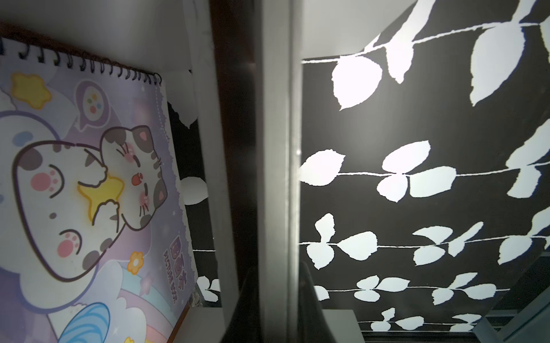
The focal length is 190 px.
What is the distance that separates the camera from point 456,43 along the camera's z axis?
0.28 metres

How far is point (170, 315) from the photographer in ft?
0.76

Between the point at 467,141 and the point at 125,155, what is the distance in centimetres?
52.6

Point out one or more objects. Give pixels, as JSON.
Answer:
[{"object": "grey band", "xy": [277, 178]}]

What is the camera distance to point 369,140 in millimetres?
359

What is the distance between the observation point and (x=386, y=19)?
13.1cm

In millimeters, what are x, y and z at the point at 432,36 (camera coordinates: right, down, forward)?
(235, -176, 279)

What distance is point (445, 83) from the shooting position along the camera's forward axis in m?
0.31

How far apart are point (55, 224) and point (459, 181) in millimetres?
589

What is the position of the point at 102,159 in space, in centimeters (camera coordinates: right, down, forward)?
(-13.6, -0.5, 15.6)

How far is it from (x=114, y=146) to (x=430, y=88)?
1.422ft

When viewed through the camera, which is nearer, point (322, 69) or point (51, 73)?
point (51, 73)

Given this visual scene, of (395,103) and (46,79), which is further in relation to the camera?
(395,103)

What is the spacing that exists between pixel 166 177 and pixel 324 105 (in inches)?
10.48

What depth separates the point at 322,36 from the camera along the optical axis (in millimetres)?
151

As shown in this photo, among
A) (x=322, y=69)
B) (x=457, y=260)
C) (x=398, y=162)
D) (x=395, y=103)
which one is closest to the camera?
(x=322, y=69)

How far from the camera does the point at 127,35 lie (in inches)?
4.95

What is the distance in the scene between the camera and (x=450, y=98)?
12.50 inches
